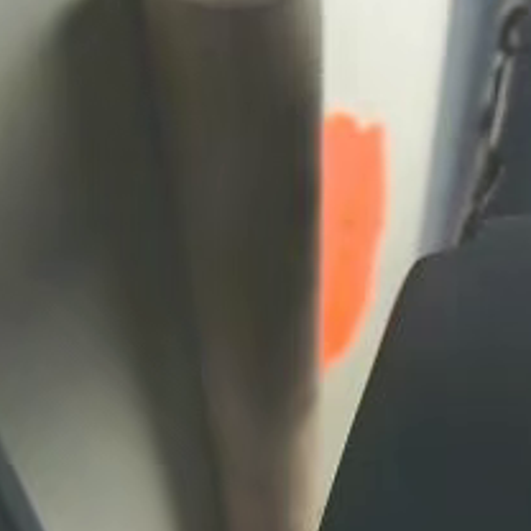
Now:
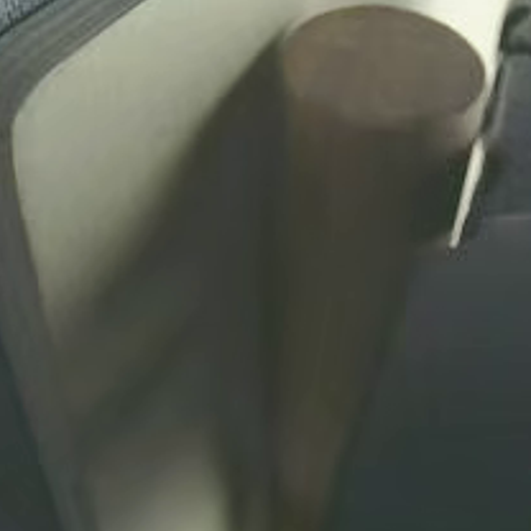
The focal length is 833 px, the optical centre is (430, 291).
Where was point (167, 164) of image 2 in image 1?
[1, 76]
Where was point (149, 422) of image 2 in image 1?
[31, 324]
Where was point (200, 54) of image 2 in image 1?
out of view
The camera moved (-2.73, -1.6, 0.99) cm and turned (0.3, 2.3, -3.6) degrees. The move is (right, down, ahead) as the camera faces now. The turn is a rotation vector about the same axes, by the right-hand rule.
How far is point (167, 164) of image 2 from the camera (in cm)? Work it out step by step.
Match in image 1: (1, 76)
Lens distortion: too large to triangulate
Estimated depth ≈ 9.2 cm
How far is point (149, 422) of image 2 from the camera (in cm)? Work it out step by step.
Match in image 1: (31, 324)
Lens distortion: small
With the camera's turn undone = (31, 324) rotated by (-0.3, -2.3, 3.6) degrees = (-12, 302)
Shift in x = -12 − 149 = -161 px
Pixels from centre = -12 − 430 = -442 px
Depth = (focal length × move right − pixels from centre × move ahead) ÷ shift = (833 × (-2.73) − (-442) × 0.99) ÷ (-161) = (-2274.09 − (-437.58)) ÷ (-161) = -1836.51 ÷ (-161) = 11.4 cm
